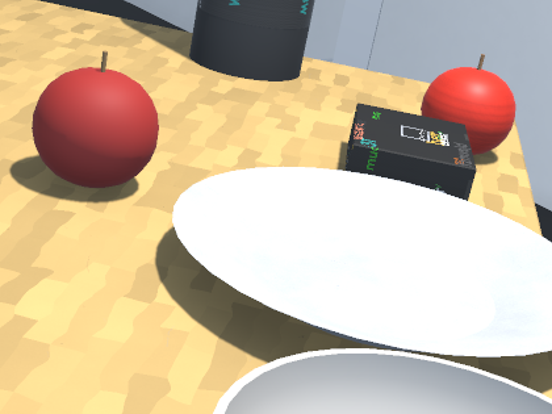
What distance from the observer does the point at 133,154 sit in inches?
19.97

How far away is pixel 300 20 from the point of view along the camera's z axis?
788 millimetres

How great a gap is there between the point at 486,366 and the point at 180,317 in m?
0.126

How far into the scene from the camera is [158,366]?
38.0cm

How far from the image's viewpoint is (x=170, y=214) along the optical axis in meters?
0.515

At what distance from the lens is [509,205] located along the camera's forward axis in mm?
624

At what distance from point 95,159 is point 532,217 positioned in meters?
0.261

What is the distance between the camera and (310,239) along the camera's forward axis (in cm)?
50.8

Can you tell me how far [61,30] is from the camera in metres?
0.821

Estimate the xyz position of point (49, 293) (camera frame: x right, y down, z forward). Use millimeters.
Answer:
(-91, 35, 415)

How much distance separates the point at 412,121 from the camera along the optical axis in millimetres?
649

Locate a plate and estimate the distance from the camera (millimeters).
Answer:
[387,262], 500 millimeters

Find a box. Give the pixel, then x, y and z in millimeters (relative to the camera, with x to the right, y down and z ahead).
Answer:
[412,150], at (76, -31, 592)

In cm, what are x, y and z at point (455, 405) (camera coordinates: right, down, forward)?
(5.8, 6.5, 34.3)
